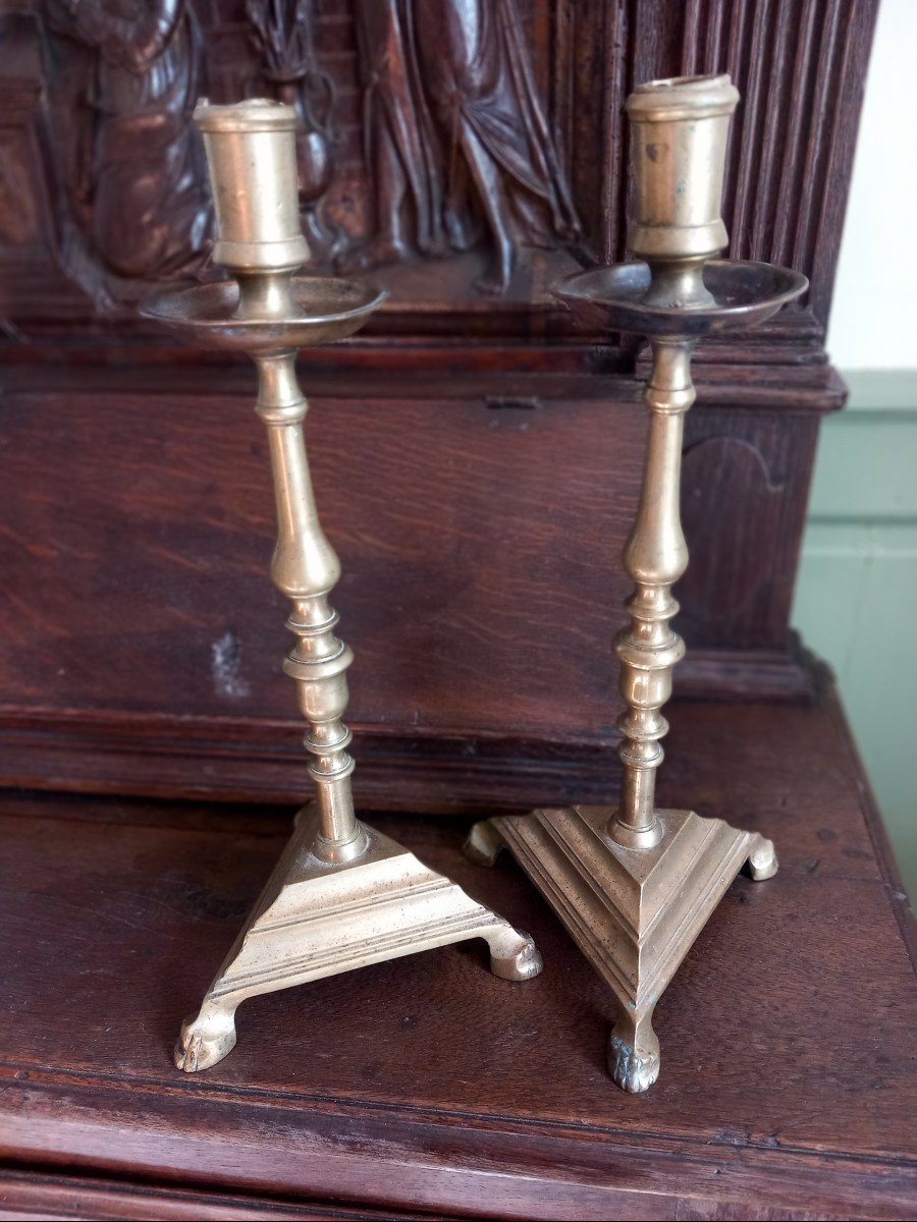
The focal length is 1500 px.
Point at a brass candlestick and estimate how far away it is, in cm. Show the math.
Pixel: (643, 845)
Edge pixels: (622, 1080), (687, 84)
Span in the image = √((687 - 622)² + (1080 - 84)²) = 998 px
Actual span ≈ 30.5 cm
Depth = focal length × actual span / span in the image = 1500 × 30.5 / 998 = 45.8 cm
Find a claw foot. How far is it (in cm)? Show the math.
Pixel: (634, 1052)
Edge pixels: (632, 1094), (637, 1013)
Span in the image = √((637 - 632)² + (1094 - 1013)²) = 81 px
Actual span ≈ 2.5 cm
Depth = focal length × actual span / span in the image = 1500 × 2.5 / 81 = 46.3 cm
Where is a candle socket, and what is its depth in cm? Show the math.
Pixel: (679, 183)
Edge pixels: (673, 306), (684, 78)
Span in the image = √((684 - 673)² + (306 - 78)²) = 228 px
Actual span ≈ 6.1 cm
Depth = focal length × actual span / span in the image = 1500 × 6.1 / 228 = 40.1 cm
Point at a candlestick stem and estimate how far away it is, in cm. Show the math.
Pixel: (311, 607)
Edge pixels: (274, 354), (343, 856)
Span in the image = √((343 - 274)² + (856 - 354)²) = 507 px
Actual span ≈ 15.5 cm
Depth = focal length × actual span / span in the image = 1500 × 15.5 / 507 = 45.9 cm
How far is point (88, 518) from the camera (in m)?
0.553
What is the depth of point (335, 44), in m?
0.512
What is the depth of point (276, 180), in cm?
40.5
